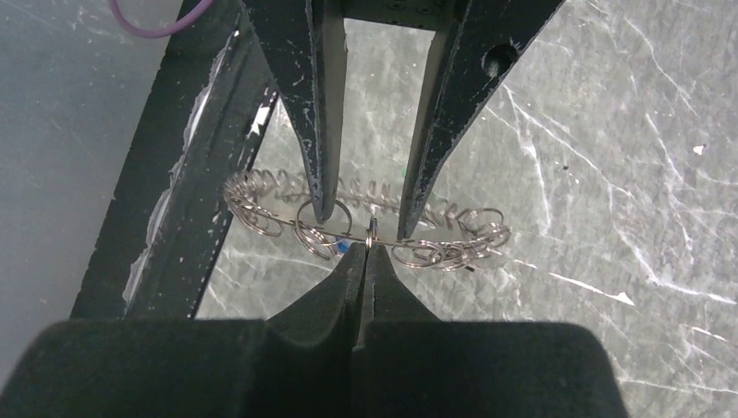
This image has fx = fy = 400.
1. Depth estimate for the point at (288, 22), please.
3.7 inches
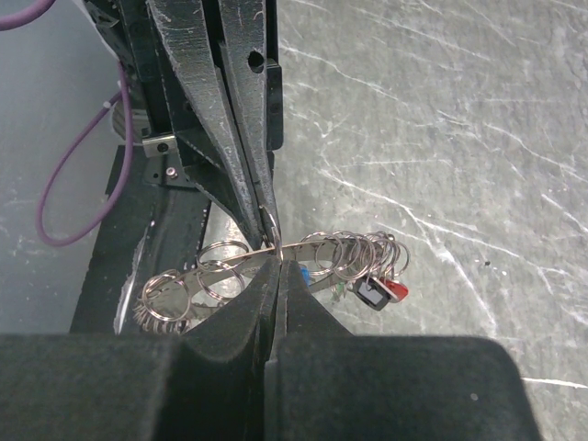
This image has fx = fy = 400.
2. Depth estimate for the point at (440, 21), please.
20.5 inches
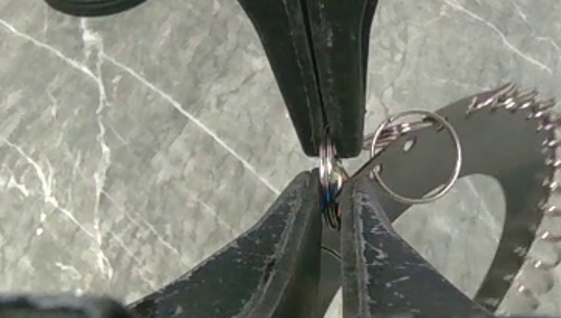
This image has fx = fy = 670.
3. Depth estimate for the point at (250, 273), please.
3.6 inches
